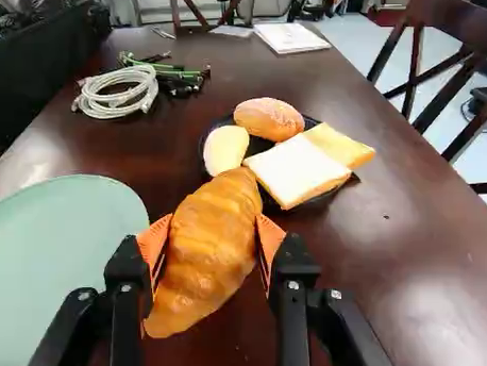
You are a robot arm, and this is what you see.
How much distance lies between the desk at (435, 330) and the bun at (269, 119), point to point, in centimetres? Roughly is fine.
33 centimetres
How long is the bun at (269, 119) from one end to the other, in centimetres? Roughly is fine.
13 centimetres
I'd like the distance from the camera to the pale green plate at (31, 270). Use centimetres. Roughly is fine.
30 centimetres
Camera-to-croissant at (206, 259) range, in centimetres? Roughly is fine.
15 centimetres
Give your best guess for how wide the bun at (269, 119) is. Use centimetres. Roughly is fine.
7 centimetres
